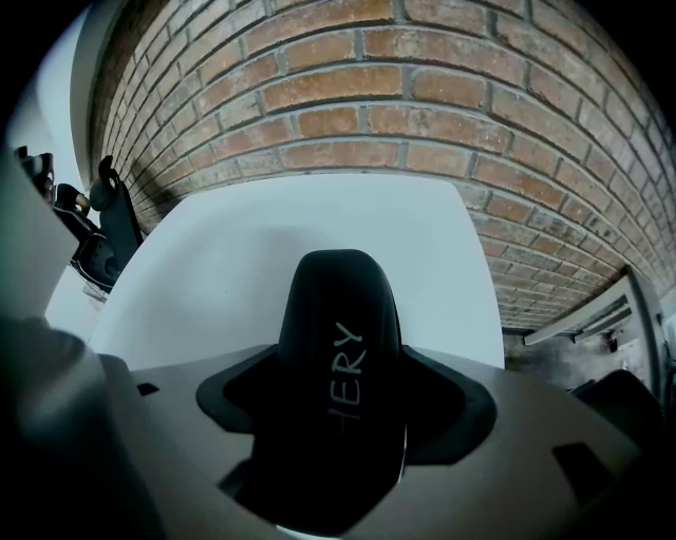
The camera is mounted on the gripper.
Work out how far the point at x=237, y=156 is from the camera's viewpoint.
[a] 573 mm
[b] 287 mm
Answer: b
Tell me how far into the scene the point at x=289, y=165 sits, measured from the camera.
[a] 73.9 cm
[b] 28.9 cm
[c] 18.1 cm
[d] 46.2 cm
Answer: b
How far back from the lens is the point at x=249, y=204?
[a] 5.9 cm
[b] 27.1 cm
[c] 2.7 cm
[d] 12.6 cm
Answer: b
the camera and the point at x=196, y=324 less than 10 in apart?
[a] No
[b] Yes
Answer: b
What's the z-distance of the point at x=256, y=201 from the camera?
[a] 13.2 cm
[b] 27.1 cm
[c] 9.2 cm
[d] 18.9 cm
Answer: b
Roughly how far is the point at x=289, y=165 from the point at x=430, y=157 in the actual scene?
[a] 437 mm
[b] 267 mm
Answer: b
